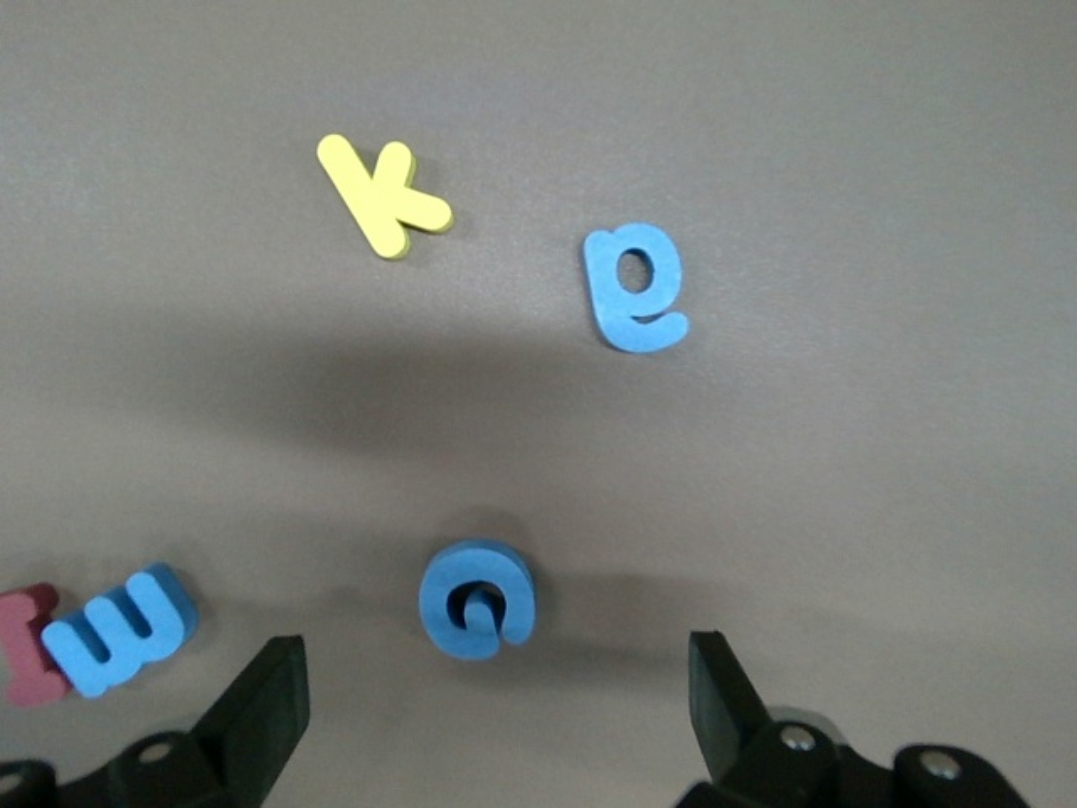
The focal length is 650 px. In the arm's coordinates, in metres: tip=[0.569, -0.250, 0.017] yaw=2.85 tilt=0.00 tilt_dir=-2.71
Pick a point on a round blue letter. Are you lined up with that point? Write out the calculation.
Round blue letter: at (478, 600)
Where the gripper would land: (501, 620)
Error right in the picture: about -0.006 m
Error up in the picture: about 0.005 m
Picture right, in the arm's axes = (cos(yaw), sin(yaw)) = (cos(2.85), sin(2.85)) = (-0.958, 0.287)
Picture up, in the arm's axes = (-sin(yaw), cos(yaw)) = (-0.287, -0.958)
Move = error right * picture right + error up * picture up = -0.006 * (-0.958, 0.287) + 0.005 * (-0.287, -0.958) = (0.004, -0.007) m
Target = tip + move = (0.569, -0.250) + (0.004, -0.007) = (0.573, -0.257) m
Distance to move = sqrt(0.004^2 + (-0.007)^2) = 0.008 m
Lined up (within 0.02 m)? 0.008 < 0.02, so yes
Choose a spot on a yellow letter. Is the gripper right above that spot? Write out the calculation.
Yellow letter: at (384, 196)
Where the gripper would land: (501, 620)
Error right in the picture: about -0.027 m
Error up in the picture: about 0.112 m
Picture right, in the arm's axes = (cos(yaw), sin(yaw)) = (cos(2.85), sin(2.85)) = (-0.958, 0.287)
Picture up, in the arm's axes = (-sin(yaw), cos(yaw)) = (-0.287, -0.958)
Move = error right * picture right + error up * picture up = -0.027 * (-0.958, 0.287) + 0.112 * (-0.287, -0.958) = (-0.006, -0.115) m
Target = tip + move = (0.569, -0.250) + (-0.006, -0.115) = (0.563, -0.365) m
Distance to move = sqrt((-0.006)^2 + (-0.115)^2) = 0.115 m
Lined up (within 0.02 m)? 0.115 >= 0.02, so no
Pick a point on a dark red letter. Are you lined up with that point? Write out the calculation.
Dark red letter: at (26, 645)
Where the gripper would land: (501, 620)
Error right in the picture: about -0.131 m
Error up in the picture: about -0.006 m
Picture right, in the arm's axes = (cos(yaw), sin(yaw)) = (cos(2.85), sin(2.85)) = (-0.958, 0.287)
Picture up, in the arm's axes = (-sin(yaw), cos(yaw)) = (-0.287, -0.958)
Move = error right * picture right + error up * picture up = -0.131 * (-0.958, 0.287) + (-0.006) * (-0.287, -0.958) = (0.127, -0.032) m
Target = tip + move = (0.569, -0.250) + (0.127, -0.032) = (0.696, -0.282) m
Distance to move = sqrt(0.127^2 + (-0.032)^2) = 0.131 m
Lined up (within 0.02 m)? 0.131 >= 0.02, so no
